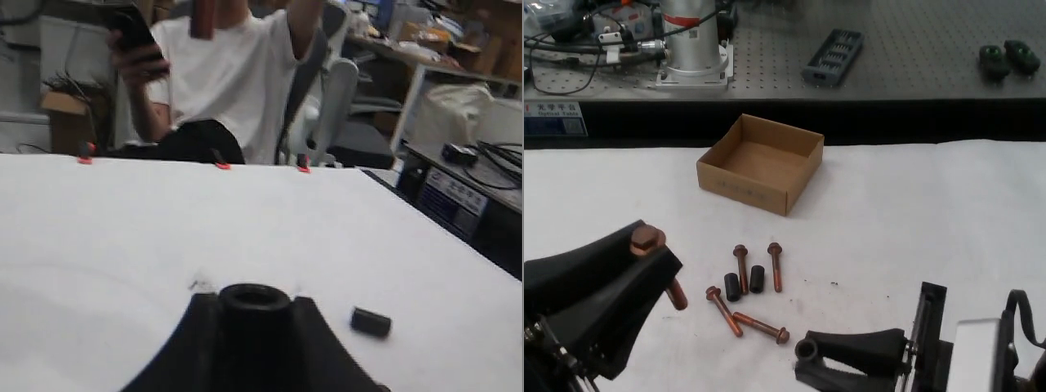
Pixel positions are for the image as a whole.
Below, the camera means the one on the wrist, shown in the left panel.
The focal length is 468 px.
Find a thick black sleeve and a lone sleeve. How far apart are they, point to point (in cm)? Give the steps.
Thick black sleeve: at (248, 379), depth ≈ 10.5 cm
Lone sleeve: at (371, 322), depth ≈ 41.7 cm
Offset in the image plane ≈ 12.3 cm
Depth offset = 41.7 − 10.5 = 31.2 cm
Distance = √(offset in the image plane² + depth offset²) = √(12.3² + 31.2²) = 33.5 cm
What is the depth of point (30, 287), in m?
0.39
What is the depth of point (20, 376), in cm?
30.7
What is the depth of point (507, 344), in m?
0.45
